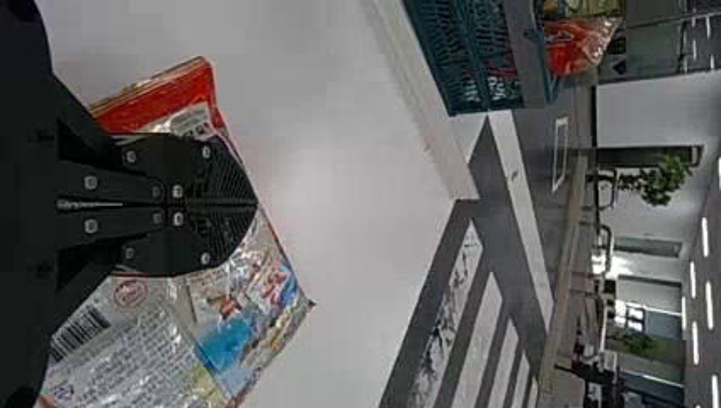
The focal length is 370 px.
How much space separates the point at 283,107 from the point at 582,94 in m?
8.967

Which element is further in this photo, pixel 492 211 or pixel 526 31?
pixel 492 211

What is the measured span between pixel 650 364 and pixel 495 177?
12209mm

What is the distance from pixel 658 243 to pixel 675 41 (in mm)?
6649

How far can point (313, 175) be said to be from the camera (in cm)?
36.8

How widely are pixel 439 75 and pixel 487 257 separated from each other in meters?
2.854

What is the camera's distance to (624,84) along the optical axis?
8151 millimetres

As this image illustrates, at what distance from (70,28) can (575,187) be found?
814.0 centimetres

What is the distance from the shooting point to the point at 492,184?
10.469ft

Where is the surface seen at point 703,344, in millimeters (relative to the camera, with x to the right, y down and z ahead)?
(8350, 3522, 9105)

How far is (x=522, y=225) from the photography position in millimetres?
4117

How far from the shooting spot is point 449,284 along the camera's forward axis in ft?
8.322

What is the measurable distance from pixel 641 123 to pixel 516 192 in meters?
7.045

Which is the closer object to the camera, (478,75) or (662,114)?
(478,75)

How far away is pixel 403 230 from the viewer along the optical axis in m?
0.514

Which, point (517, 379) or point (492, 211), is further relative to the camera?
point (517, 379)

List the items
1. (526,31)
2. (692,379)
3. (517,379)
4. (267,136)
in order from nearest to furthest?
(267,136), (526,31), (517,379), (692,379)

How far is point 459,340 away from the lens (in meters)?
2.747

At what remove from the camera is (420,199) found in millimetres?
551

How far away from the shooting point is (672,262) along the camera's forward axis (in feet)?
36.293

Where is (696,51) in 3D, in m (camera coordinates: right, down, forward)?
(6.525, -2.982, 7.260)

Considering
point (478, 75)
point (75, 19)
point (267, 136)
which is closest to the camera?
point (75, 19)

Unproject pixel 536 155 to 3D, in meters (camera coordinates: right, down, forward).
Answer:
(2.093, -0.577, 4.527)
